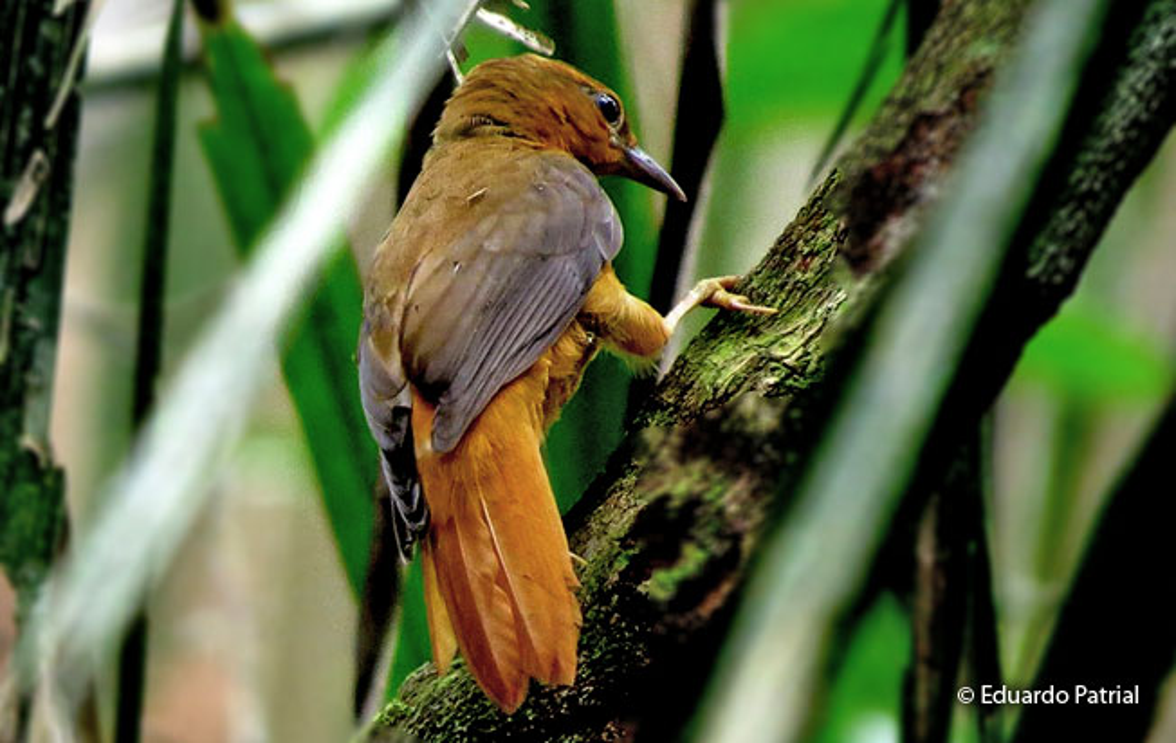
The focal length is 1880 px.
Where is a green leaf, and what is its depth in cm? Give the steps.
Position in the image: (336, 302)
Endpoints: (228, 26), (358, 594)
Size in the image = √((358 − 228)² + (594 − 26)²) = 583 px
Real size ≈ 16.9 cm
Distance from the camera = focal length × real size ÷ size in the image = 1880 × 16.9 ÷ 583 = 54.5 cm
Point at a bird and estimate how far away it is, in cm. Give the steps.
Position in the image: (504, 352)
Endpoints: (477, 682), (531, 55)
Size in the image = √((531 − 477)² + (682 − 55)²) = 629 px
Real size ≈ 16.0 cm
Distance from the camera = focal length × real size ÷ size in the image = 1880 × 16.0 ÷ 629 = 47.8 cm
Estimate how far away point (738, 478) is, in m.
0.346
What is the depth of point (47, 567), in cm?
65.9
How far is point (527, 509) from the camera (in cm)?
45.3
